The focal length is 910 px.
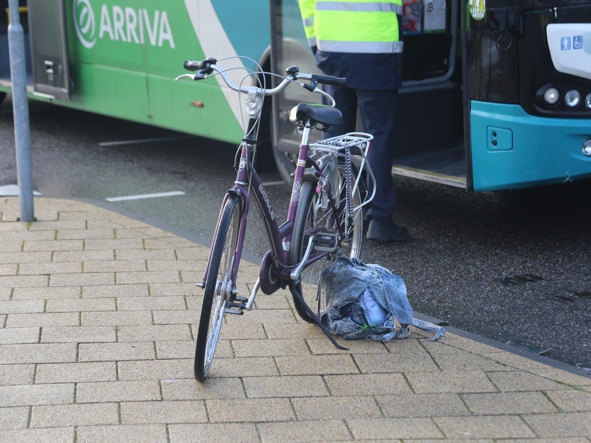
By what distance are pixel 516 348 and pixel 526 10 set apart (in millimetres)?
1903

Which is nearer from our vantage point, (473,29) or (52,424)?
(52,424)

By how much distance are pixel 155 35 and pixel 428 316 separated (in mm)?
4318

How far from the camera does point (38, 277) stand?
4.86 meters

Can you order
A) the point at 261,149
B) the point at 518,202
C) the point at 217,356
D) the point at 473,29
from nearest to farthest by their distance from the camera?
1. the point at 217,356
2. the point at 473,29
3. the point at 518,202
4. the point at 261,149

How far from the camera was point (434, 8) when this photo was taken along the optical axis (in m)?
6.80

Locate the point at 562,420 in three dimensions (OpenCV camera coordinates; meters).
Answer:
(0.99, 0.73, 3.34)

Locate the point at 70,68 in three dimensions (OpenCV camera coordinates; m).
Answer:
(-2.20, -1.49, 8.84)

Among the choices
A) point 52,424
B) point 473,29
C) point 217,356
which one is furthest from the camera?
point 473,29

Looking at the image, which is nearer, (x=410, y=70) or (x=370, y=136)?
(x=370, y=136)

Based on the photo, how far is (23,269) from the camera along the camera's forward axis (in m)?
4.98

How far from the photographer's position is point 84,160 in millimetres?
8514

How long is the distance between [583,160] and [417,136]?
1.74 meters

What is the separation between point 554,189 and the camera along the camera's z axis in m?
6.74

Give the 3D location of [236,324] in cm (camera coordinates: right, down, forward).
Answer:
(-28, 48, 424)

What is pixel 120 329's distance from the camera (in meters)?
4.15

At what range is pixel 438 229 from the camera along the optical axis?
6036mm

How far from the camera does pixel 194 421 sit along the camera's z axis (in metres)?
3.29

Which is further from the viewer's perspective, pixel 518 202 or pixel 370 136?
pixel 518 202

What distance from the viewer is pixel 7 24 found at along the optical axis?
1010cm

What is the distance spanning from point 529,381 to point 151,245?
2.63 metres

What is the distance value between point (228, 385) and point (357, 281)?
0.84 meters

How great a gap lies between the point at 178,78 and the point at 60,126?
265 inches
